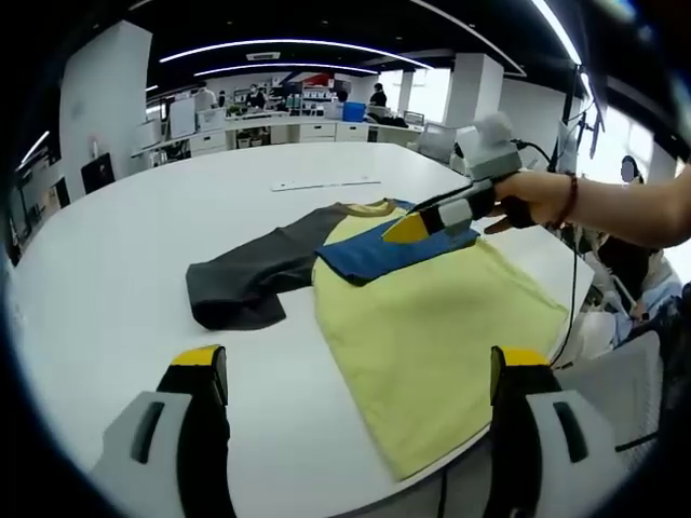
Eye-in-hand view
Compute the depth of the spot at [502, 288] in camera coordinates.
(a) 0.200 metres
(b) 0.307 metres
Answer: b
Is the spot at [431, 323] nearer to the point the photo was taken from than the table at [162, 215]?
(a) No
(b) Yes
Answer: b
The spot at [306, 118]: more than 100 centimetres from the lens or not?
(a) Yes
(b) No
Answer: a
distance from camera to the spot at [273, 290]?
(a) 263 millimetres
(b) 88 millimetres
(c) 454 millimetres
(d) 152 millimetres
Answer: a
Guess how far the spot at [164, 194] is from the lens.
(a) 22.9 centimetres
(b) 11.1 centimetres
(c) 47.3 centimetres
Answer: c
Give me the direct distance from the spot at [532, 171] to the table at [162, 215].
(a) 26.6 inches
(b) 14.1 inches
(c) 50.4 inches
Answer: a
